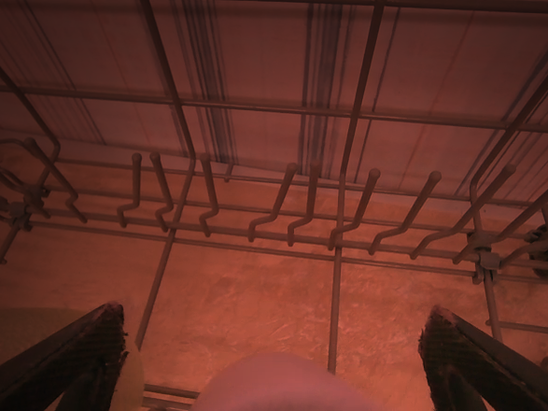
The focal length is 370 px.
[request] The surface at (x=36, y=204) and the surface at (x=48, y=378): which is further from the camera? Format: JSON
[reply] {"result": "surface at (x=36, y=204)"}
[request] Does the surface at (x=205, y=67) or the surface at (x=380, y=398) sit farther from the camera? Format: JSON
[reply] {"result": "surface at (x=205, y=67)"}
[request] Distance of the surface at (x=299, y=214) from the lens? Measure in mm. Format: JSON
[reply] {"result_mm": 287}
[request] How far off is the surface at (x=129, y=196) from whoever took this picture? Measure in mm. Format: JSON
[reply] {"result_mm": 296}
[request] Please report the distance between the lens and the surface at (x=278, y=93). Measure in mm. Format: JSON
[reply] {"result_mm": 270}
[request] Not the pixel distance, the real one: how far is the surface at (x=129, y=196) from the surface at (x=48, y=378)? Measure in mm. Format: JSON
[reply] {"result_mm": 244}
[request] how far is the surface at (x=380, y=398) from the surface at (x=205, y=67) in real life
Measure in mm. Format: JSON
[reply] {"result_mm": 248}
